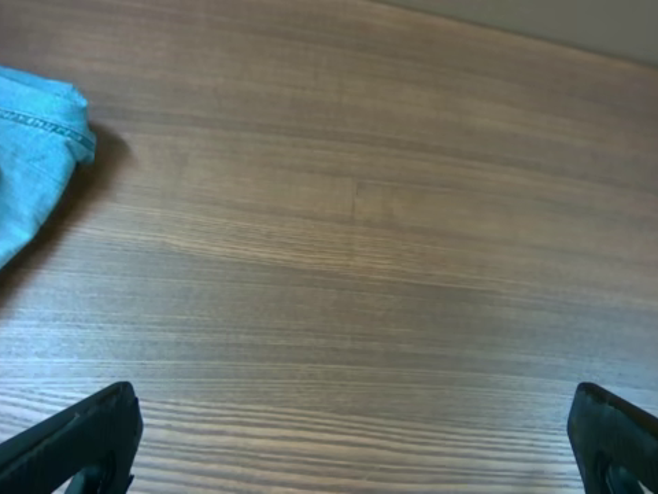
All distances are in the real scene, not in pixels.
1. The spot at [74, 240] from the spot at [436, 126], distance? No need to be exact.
About 372 mm.
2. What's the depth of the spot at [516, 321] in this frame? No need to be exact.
About 406 mm.
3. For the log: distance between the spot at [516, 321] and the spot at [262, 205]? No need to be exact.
About 260 mm.
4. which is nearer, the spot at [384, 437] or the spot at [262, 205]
The spot at [384, 437].
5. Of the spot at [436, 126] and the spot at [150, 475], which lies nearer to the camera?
The spot at [150, 475].
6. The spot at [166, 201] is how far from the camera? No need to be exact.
About 404 mm.
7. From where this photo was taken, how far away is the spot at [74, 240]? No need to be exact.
About 377 mm.
